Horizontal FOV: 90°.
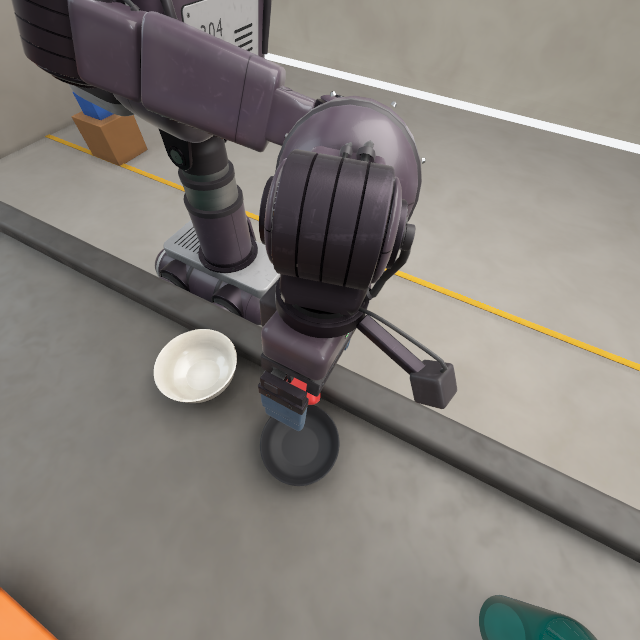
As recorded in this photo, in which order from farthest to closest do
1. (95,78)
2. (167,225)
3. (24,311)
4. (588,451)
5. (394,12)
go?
(394,12) > (167,225) > (588,451) > (24,311) > (95,78)

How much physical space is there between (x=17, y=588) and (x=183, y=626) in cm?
18.2

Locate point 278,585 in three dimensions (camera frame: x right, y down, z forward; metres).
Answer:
(-0.045, 0.287, 0.342)

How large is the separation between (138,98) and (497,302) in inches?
72.21

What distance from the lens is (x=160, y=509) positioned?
1.236 ft

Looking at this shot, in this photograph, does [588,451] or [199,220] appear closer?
[199,220]

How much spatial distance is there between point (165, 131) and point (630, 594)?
99.0 cm

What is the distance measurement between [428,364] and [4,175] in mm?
3238

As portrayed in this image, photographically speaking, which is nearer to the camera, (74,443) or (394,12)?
(74,443)

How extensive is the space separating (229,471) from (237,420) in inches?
2.53

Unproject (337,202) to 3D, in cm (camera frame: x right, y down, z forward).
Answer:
(0.9, -5.7, 15.4)

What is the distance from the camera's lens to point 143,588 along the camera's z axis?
337mm

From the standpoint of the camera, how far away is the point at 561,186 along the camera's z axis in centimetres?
242.5

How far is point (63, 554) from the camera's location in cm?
35.0

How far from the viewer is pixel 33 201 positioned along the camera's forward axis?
6.872ft

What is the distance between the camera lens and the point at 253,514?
0.38 meters

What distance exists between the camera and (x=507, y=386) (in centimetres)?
148.8

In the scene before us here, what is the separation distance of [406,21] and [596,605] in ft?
13.40

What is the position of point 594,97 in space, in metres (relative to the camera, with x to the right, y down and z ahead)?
(2.382, -1.931, 2.751)

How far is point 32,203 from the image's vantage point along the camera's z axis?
2.08 metres

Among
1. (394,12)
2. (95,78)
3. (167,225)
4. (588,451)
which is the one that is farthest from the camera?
(394,12)

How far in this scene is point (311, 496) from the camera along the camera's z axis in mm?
390

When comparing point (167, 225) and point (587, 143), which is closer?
point (167, 225)
